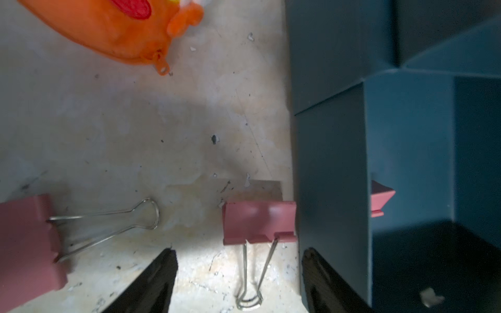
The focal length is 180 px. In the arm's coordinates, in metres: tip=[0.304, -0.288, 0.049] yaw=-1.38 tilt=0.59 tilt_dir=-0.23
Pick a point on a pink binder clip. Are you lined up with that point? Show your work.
Pink binder clip: at (259, 222)
Going straight down, the gripper lands at: (235, 242)
Error right in the image ~ 0.015 m
Error up in the image ~ 0.011 m
Image right, in the arm's axes = (cos(yaw), sin(yaw)) = (cos(-1.38), sin(-1.38)) = (0.190, -0.982)
Image up, in the arm's axes = (-sin(yaw), cos(yaw)) = (0.982, 0.190)
Move = error right * image right + error up * image up = 0.015 * (0.190, -0.982) + 0.011 * (0.982, 0.190) = (0.014, -0.013) m
New position = tip + move = (0.304, -0.288) + (0.014, -0.013) = (0.318, -0.301) m
Length of the move = sqrt(0.014**2 + (-0.013)**2) = 0.019 m
Lined up (within 0.02 m)? 0.019 < 0.02, so yes
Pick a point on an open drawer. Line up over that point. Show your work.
Open drawer: at (330, 167)
Going straight down, the gripper lands at: (235, 242)
Error right in the image ~ 0.052 m
Error up in the image ~ 0.045 m
Image right, in the arm's axes = (cos(yaw), sin(yaw)) = (cos(-1.38), sin(-1.38)) = (0.190, -0.982)
Image up, in the arm's axes = (-sin(yaw), cos(yaw)) = (0.982, 0.190)
Move = error right * image right + error up * image up = 0.052 * (0.190, -0.982) + 0.045 * (0.982, 0.190) = (0.054, -0.043) m
New position = tip + move = (0.304, -0.288) + (0.054, -0.043) = (0.358, -0.331) m
Length of the move = sqrt(0.054**2 + (-0.043)**2) = 0.069 m
Already lined up (within 0.02 m)? 0.069 >= 0.02, so no
